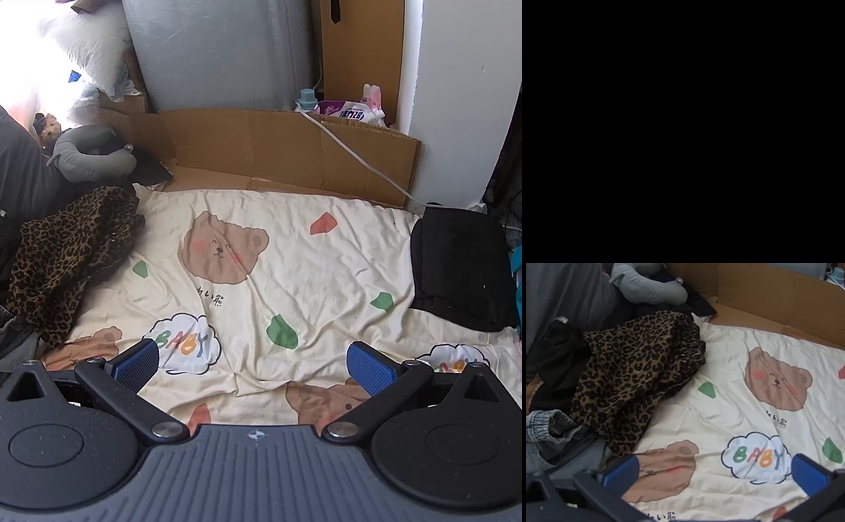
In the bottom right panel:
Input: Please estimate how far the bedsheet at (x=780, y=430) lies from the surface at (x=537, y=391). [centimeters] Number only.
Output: 44
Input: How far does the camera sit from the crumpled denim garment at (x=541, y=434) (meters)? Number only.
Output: 0.31
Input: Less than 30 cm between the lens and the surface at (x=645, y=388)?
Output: no
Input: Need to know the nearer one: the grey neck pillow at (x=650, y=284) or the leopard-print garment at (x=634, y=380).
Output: leopard-print garment
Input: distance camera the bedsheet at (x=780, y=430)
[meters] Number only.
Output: 0.39
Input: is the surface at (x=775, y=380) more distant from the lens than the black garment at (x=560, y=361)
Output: yes
